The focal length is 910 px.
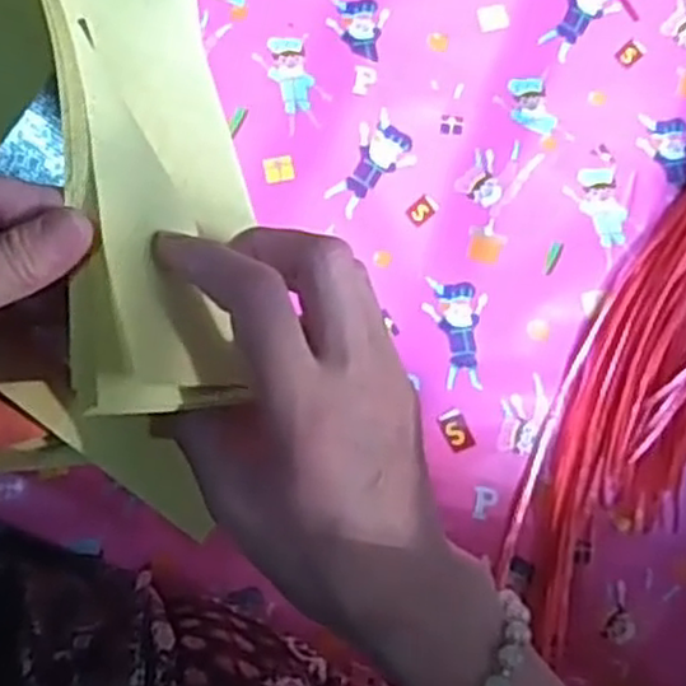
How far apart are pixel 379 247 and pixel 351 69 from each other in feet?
0.442

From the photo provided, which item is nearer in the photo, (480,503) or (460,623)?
(460,623)

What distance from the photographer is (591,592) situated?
2.176 ft

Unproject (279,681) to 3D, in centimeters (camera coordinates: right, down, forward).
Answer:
(-3.3, 16.6, 47.2)

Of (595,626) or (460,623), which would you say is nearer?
(460,623)

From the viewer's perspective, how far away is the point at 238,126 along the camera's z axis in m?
0.645

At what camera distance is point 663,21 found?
0.710 metres

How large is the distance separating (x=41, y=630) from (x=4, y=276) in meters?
0.246

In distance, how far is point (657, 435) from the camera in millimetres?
668

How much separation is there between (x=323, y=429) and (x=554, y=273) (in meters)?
0.430

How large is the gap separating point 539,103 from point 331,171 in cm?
16.7

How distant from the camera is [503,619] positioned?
332 mm

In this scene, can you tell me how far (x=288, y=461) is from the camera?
0.953ft

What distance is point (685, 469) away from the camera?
67.0cm

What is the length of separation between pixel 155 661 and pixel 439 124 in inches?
16.57

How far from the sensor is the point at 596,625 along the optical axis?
26.15 inches

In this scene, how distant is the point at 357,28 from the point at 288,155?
4.48 inches

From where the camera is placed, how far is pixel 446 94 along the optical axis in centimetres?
67.7

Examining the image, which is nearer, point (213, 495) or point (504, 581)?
point (213, 495)

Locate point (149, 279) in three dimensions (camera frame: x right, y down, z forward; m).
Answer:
(-0.065, -0.021, 0.299)

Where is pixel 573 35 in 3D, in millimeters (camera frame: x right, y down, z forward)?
(175, -236, 696)
